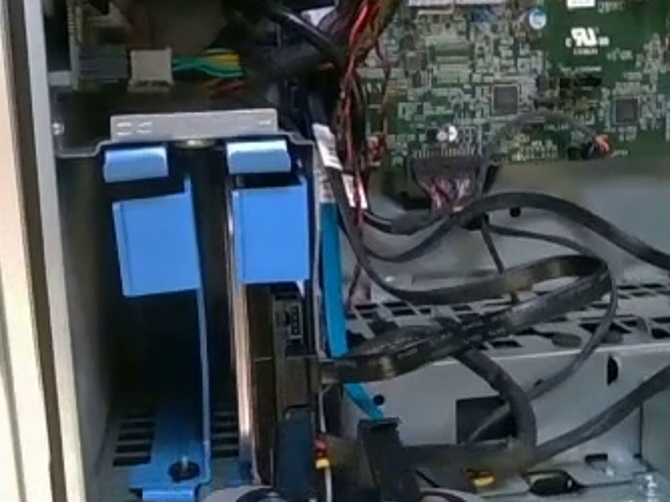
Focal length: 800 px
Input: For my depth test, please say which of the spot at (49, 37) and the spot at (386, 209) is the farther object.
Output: spot at (386, 209)
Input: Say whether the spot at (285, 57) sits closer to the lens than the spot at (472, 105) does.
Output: Yes
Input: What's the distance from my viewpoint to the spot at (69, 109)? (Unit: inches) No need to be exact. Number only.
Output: 8
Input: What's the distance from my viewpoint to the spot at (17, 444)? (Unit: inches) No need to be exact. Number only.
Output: 14
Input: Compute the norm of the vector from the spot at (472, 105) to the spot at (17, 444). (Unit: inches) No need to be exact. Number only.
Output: 10
